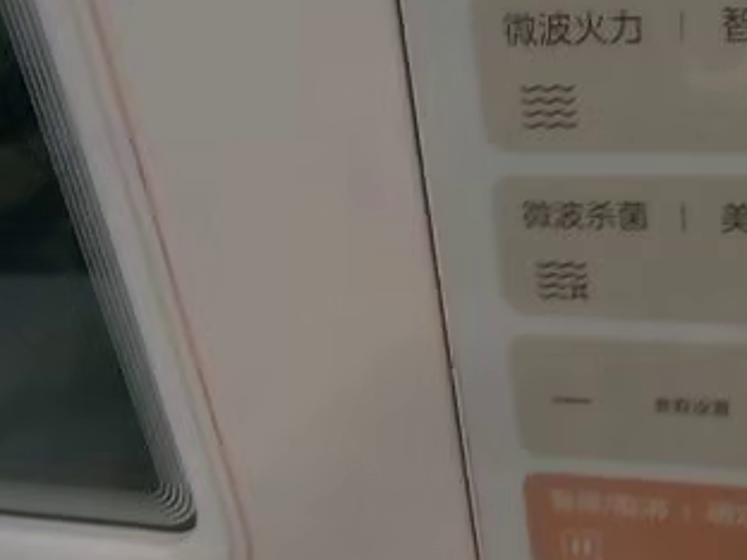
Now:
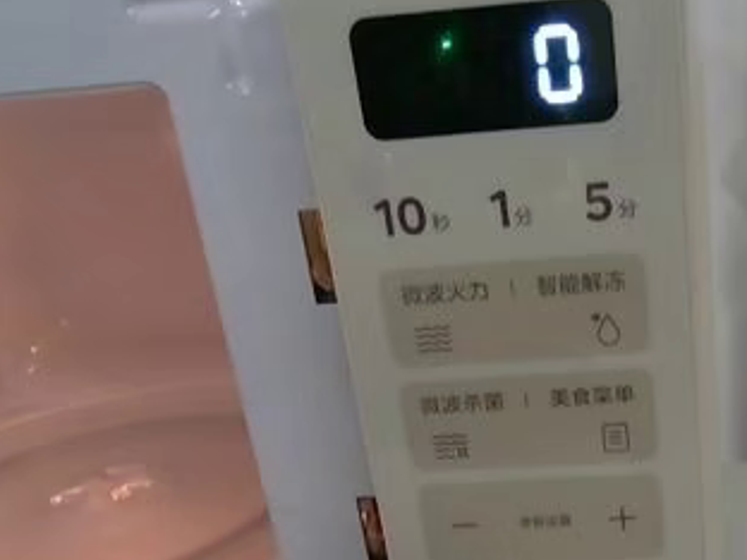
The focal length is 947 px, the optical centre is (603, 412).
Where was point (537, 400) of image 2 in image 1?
[701, 220]
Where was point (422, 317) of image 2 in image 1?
[534, 68]
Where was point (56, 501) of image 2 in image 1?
hidden
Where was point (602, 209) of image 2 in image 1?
out of view
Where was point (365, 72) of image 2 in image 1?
out of view
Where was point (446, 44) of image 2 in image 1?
out of view
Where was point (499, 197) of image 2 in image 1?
out of view
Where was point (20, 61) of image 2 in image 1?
out of view
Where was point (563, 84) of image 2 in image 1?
out of view
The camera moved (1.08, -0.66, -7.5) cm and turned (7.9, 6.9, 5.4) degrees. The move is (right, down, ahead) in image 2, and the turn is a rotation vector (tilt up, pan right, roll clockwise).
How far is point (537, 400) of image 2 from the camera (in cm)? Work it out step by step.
In image 1: (701, 220)
Lens distortion: small
With the camera's turn undone = (701, 220) rotated by (-7.9, -6.9, -5.4) degrees = (574, 351)
Parallax in y = 351 − 400 = -49 px
Pixels from centre = 351 − 412 = -61 px
Depth = (focal length × move down − pixels from centre × move ahead) / parallax = (947 × (-0.66) − (-61) × (-7.5)) / (-49) = (-625.02 − 457.5) / (-49) = -1082.52 / (-49) = 22.1 cm
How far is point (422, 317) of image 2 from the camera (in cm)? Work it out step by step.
In image 1: (534, 68)
Lens distortion: small
With the camera's turn undone = (534, 68) rotated by (-7.9, -6.9, -5.4) degrees = (397, 218)
Parallax in y = 218 − 317 = -99 px
Pixels from centre = 218 − 412 = -194 px
Depth = (focal length × move down − pixels from centre × move ahead) / parallax = (947 × (-0.66) − (-194) × (-7.5)) / (-99) = (-625.02 − 1455) / (-99) = -2080.02 / (-99) = 21.0 cm
